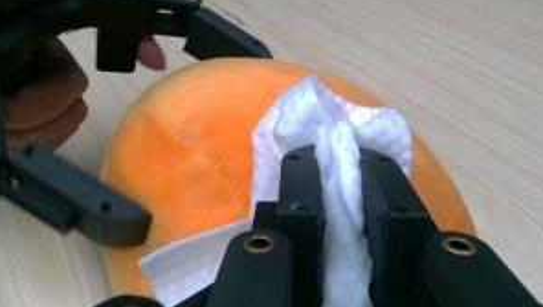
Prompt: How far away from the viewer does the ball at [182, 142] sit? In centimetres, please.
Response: approximately 11.4 cm

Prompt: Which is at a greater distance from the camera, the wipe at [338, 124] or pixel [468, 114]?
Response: pixel [468, 114]

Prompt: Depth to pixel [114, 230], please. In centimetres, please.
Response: approximately 10.3 cm

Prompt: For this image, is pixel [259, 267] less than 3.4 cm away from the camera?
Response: nope

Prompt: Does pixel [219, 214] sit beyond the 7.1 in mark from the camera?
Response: nope

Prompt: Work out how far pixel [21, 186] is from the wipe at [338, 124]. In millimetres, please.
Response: approximately 97 mm

